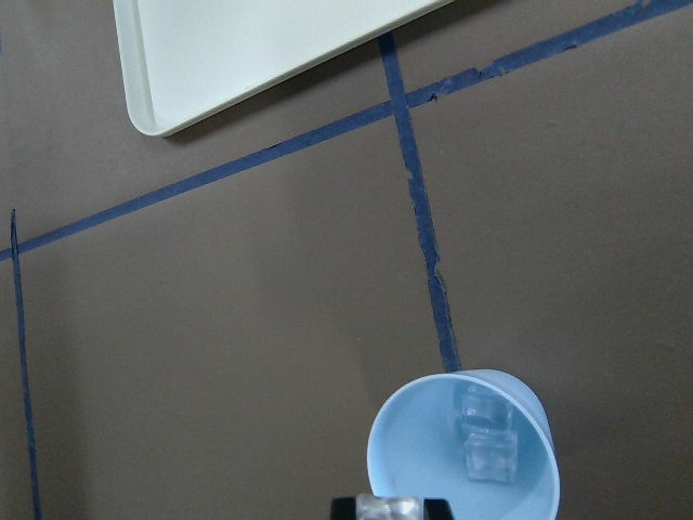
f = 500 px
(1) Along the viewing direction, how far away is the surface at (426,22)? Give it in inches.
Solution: 12
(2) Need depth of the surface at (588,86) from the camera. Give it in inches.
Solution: 10
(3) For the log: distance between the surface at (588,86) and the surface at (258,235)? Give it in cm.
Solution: 22
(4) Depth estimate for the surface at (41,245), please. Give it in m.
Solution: 0.46
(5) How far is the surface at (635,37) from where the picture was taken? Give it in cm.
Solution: 25
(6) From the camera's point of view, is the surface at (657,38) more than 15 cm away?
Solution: Yes
